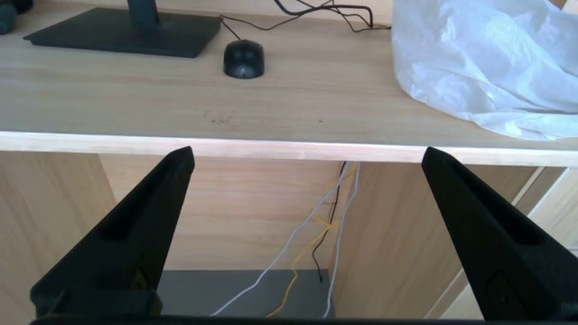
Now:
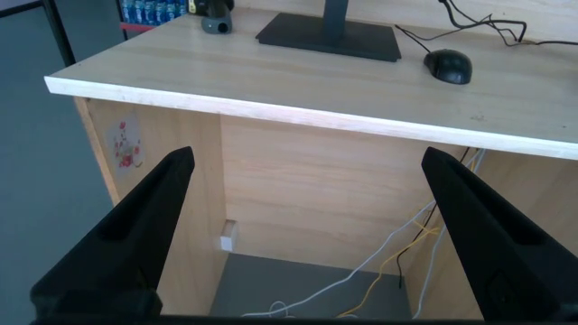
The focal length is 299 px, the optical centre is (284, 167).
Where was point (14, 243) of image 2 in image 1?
out of view
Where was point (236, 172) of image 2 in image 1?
[123, 184]
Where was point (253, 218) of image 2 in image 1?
hidden
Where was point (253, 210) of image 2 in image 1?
hidden
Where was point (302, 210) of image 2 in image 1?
[205, 216]
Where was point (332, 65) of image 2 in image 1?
[105, 67]
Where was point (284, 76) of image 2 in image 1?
[21, 85]
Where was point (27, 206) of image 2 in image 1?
out of view
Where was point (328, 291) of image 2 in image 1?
[245, 295]
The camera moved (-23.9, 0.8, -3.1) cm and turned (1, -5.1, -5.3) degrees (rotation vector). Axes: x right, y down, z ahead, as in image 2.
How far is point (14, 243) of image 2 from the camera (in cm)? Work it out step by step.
In image 1: out of view, so can't triangulate
Depth by eye ≈ 122.8 cm
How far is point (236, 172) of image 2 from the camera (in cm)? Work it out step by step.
In image 1: (123, 184)
Lens distortion: small
With the camera's turn undone = (123, 184) rotated by (-1, 5.1, 5.3) degrees = (155, 175)
Shift in x = 155 - 236 = -81 px
Pixels from centre = 155 - 284 = -129 px
Depth = (focal length * move right - pixels from centre * move ahead) / shift = (299 * (-23.9) - (-129) * (-3.1)) / (-81) = (-7146.1 - 399.9) / (-81) = -7546 / (-81) = 93.2 cm
